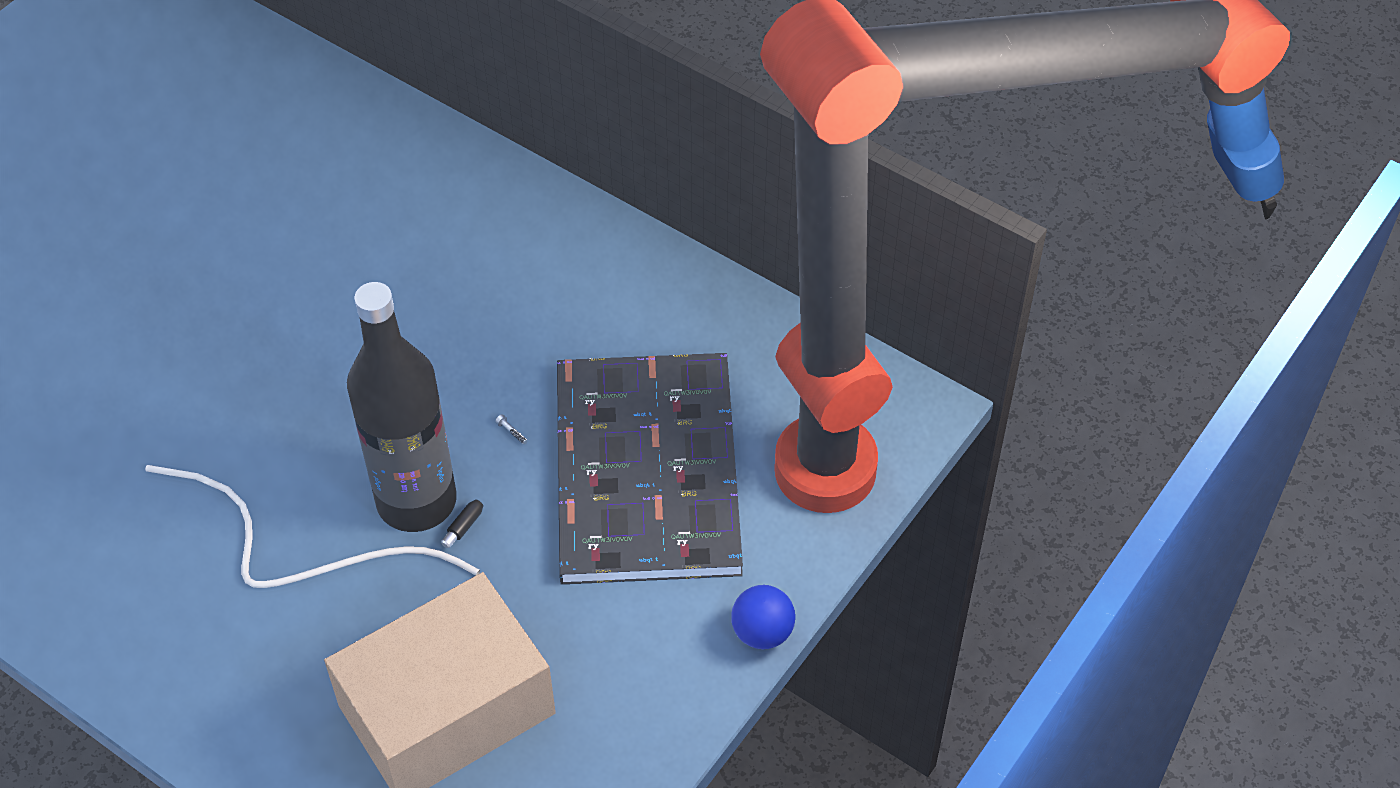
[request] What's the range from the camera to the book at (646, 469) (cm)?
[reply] About 189 cm
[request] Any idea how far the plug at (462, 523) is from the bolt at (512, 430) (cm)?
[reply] About 12 cm
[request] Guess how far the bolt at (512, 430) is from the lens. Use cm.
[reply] About 193 cm
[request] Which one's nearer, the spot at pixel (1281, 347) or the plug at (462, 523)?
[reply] The spot at pixel (1281, 347)
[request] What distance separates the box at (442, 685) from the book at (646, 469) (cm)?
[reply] About 32 cm
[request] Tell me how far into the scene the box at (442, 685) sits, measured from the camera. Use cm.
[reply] About 168 cm
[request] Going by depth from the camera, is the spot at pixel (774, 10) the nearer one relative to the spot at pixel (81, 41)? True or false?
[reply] False
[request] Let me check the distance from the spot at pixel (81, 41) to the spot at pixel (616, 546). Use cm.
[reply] About 91 cm
